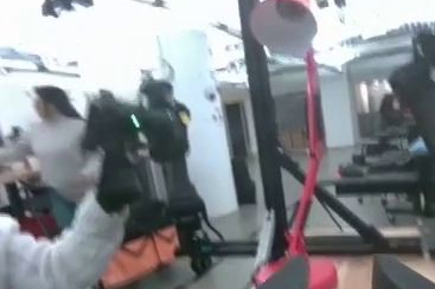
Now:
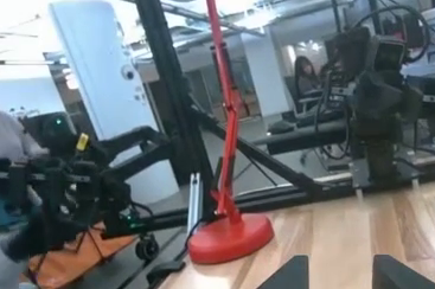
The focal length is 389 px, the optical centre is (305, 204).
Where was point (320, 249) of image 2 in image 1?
out of view
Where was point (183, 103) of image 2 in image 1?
[269, 143]
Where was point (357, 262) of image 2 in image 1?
out of view
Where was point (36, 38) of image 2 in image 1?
[137, 55]
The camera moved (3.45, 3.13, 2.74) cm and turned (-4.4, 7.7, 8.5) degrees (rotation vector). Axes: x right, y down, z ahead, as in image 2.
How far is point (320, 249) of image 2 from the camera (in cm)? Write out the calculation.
Match in image 1: out of view, so can't triangulate
Depth ≈ 57.2 cm
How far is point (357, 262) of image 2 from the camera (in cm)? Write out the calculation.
Match in image 1: out of view, so can't triangulate
Depth ≈ 50.9 cm
